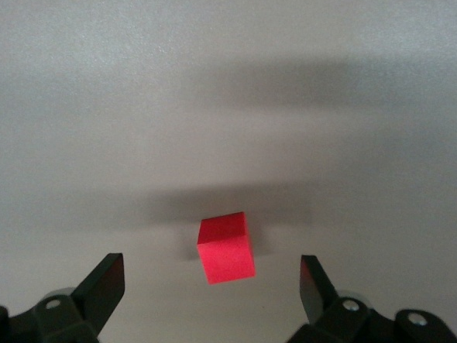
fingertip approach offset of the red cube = 2.8 centimeters
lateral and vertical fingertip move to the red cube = 0.5 centimeters to the right, 0.6 centimeters up
